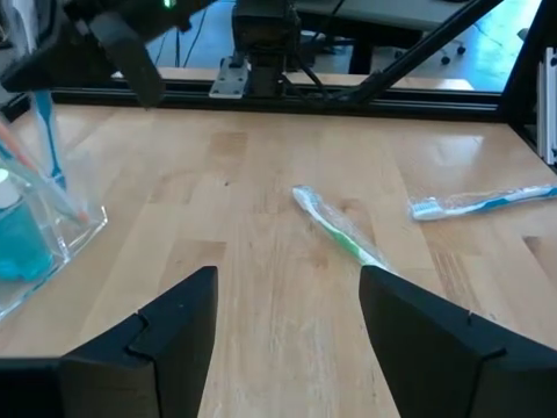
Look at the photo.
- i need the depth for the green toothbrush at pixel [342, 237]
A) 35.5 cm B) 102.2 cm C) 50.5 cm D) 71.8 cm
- A
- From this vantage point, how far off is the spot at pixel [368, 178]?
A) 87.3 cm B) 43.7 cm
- B
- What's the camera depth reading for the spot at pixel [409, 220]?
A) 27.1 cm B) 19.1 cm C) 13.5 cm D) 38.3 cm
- D
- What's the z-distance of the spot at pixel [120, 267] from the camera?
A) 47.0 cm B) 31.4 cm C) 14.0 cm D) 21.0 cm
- B
